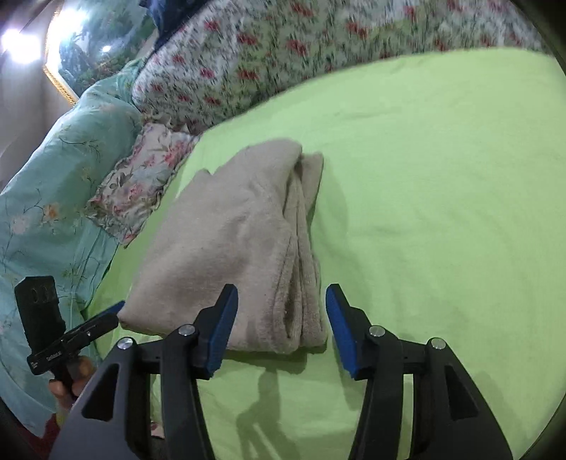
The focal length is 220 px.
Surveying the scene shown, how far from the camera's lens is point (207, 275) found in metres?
0.18

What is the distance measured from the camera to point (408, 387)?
0.10 m

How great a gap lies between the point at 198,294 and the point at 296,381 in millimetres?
114

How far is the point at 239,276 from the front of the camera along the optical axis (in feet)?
0.57

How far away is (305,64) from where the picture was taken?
39.0 cm

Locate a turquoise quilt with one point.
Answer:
(46,212)

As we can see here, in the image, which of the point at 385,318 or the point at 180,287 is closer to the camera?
the point at 385,318

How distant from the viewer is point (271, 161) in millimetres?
231

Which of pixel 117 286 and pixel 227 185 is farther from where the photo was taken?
pixel 117 286

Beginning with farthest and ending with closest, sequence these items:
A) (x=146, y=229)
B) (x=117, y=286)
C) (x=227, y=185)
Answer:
(x=146, y=229), (x=117, y=286), (x=227, y=185)

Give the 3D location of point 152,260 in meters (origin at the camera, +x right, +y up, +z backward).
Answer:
(-0.148, -0.033, -0.218)

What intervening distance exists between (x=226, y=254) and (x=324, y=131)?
0.788 feet

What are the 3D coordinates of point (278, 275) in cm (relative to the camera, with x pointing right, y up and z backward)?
(-0.1, -3.0, -15.1)

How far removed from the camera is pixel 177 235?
23.2 cm

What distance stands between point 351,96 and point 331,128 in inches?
3.72

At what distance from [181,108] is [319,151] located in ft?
1.79

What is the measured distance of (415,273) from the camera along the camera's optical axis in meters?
0.14

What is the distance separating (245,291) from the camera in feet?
0.54
